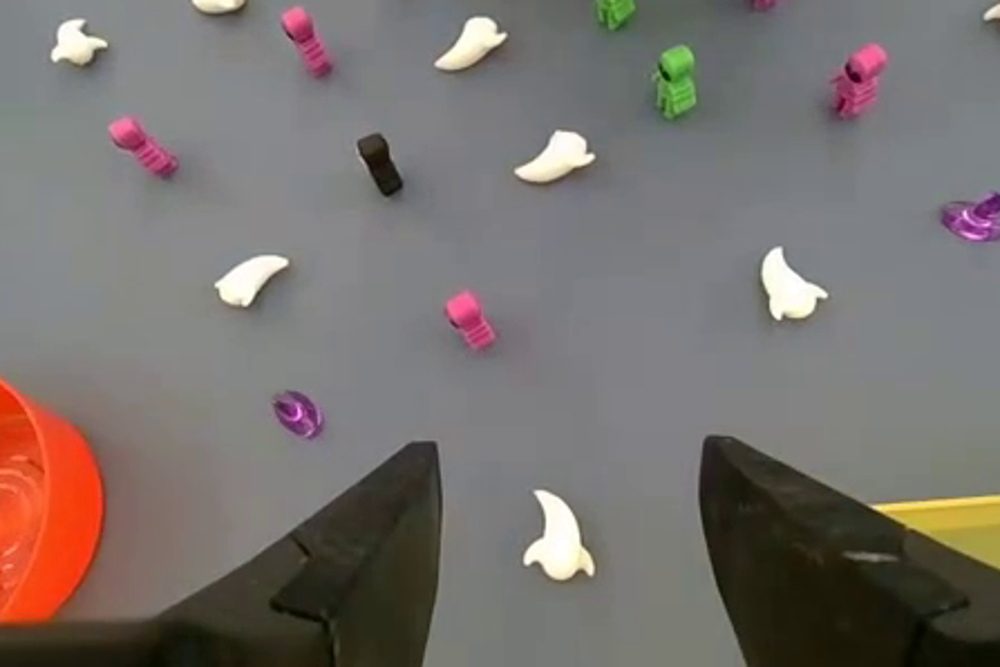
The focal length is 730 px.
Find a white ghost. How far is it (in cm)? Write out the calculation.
Pixel: (558, 540)
Opposite edges: (555, 580), (567, 507)
Size in the image = √((567 - 555)² + (580 - 507)²) = 74 px
Physical size ≈ 2.6 cm
Depth = focal length × physical size / size in the image = 730 × 2.6 / 74 = 25.6 cm
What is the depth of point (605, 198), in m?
0.306
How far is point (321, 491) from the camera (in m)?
0.291
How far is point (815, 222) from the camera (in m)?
0.290
